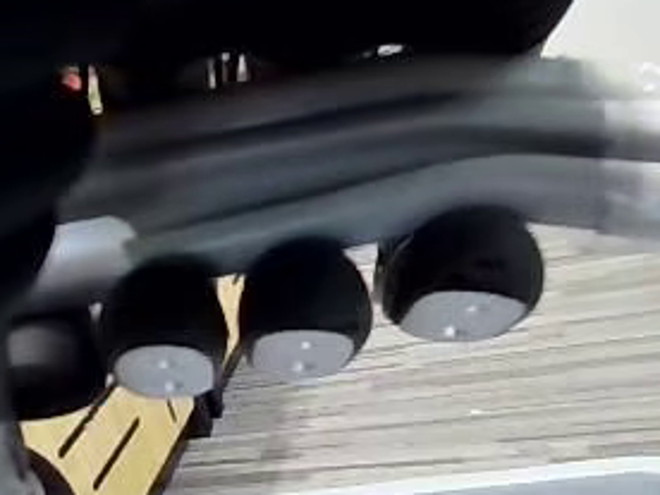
1. Looking at this photo, what's the depth of the point at x=44, y=410?
95 millimeters
2. Is the separation between the point at x=627, y=199 and the camera under 50 millimeters? Reply YES or NO.
NO
3. Please determine how far apart the point at x=185, y=89 and the point at x=68, y=338 are.
37 millimeters
4. What distance separates the point at x=1, y=460 from the camera?
76 millimeters
5. I'd like the distance from the camera to the point at x=639, y=230.
93 millimeters
